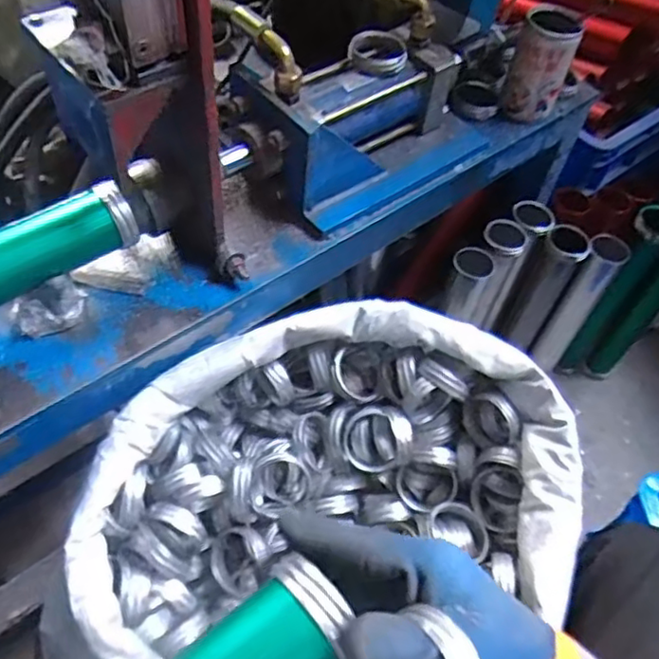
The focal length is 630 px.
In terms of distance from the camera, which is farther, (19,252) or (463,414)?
(463,414)

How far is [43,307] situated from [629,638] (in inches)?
20.51

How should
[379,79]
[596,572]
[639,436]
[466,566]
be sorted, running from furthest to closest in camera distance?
[639,436], [379,79], [596,572], [466,566]

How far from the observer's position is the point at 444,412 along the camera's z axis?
2.018ft

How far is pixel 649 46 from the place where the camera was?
0.94m

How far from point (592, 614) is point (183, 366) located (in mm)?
380

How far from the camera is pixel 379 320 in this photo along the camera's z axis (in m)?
0.58

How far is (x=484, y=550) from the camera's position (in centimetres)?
57.1

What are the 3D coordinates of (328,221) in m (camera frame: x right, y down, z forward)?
(-0.001, -0.106, 0.618)

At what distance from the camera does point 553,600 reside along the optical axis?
1.594 feet

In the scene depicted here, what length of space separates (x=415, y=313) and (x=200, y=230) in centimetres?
20.7

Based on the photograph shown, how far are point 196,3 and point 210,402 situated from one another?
0.34 m

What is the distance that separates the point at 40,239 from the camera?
508 mm

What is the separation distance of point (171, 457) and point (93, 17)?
356 mm

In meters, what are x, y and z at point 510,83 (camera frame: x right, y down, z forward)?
(0.209, -0.284, 0.734)

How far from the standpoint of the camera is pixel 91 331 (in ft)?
1.74

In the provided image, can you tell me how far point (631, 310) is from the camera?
103.6cm

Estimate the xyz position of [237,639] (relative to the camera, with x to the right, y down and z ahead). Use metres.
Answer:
(-0.043, 0.146, 0.298)

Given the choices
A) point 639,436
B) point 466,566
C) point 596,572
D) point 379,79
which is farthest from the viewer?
point 639,436

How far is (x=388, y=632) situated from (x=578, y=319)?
786mm

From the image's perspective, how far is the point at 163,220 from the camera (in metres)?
0.53

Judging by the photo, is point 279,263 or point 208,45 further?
point 279,263

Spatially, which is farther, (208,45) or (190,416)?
(190,416)
